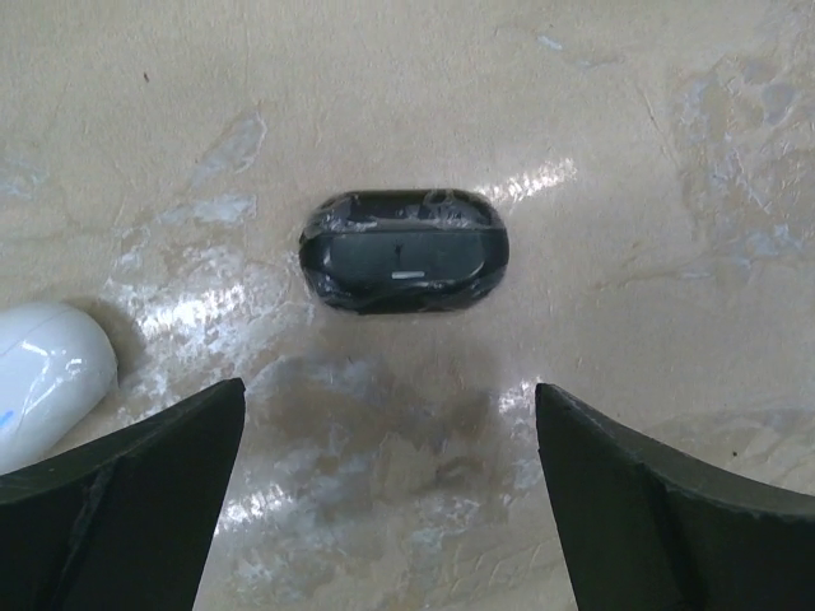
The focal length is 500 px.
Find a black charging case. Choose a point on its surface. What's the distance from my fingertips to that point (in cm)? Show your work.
Where the fingertips would meet: at (388, 391), depth ≈ 14.8 cm
Black charging case: at (380, 251), depth ≈ 14.9 cm
Forward = object depth - fingertip depth = 14.9 - 14.8 = 0.1 cm
Right of the fingertips ≈ -0.2 cm
Down from the fingertips ≈ -4.2 cm
Straight-line distance = √(forward² + right² + down²) = √(0.1² + (-0.2)² + (-4.2)²) = 4.2 cm
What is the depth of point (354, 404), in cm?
17.5
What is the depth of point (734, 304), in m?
0.184
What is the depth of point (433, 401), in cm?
17.7
